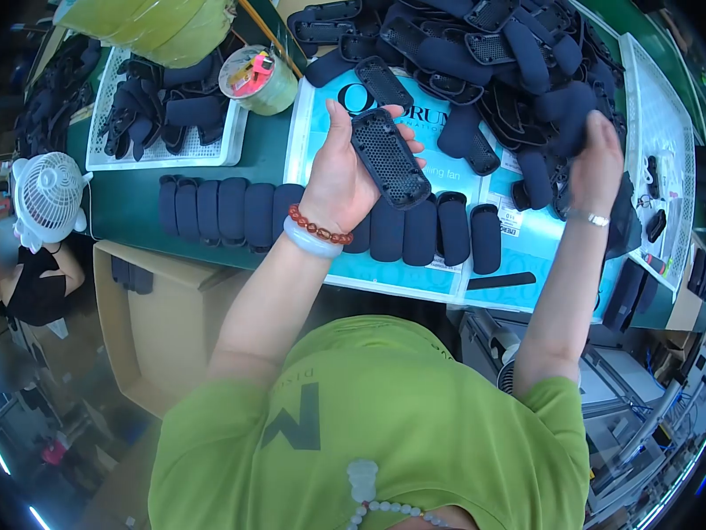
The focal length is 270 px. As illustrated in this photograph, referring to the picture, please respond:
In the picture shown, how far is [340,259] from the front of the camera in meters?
0.459

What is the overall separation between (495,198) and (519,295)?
196 mm

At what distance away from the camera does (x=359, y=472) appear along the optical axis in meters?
0.141

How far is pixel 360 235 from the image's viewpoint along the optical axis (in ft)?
1.411

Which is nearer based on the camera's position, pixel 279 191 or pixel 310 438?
pixel 310 438

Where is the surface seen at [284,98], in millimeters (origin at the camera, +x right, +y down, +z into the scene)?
(-96, -234, 320)

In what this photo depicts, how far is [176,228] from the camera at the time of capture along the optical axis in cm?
44.2

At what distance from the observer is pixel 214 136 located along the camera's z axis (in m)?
0.362

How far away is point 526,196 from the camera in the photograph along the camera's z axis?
383 mm

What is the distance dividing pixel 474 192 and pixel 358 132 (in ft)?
0.836

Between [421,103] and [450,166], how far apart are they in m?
0.115

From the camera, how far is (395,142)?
261mm

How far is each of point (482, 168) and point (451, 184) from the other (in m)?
0.061

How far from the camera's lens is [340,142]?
0.228m

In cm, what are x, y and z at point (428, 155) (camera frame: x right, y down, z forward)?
(12.2, -17.6, 40.1)

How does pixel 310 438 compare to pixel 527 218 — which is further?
pixel 527 218

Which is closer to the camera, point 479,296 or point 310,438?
point 310,438

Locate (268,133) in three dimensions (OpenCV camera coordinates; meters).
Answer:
(-0.143, -0.224, 0.404)

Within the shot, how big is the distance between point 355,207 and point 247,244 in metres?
0.261

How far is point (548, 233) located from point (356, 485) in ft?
1.705

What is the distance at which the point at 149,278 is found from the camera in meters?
0.552
